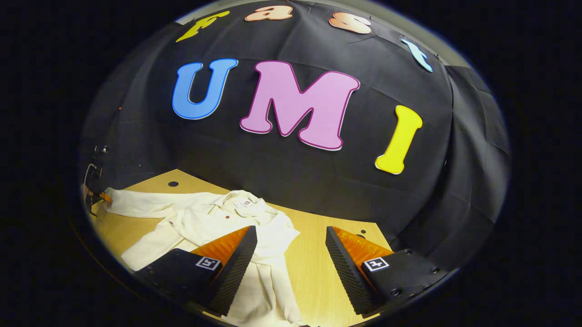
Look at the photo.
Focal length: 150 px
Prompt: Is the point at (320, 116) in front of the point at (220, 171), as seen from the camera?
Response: yep

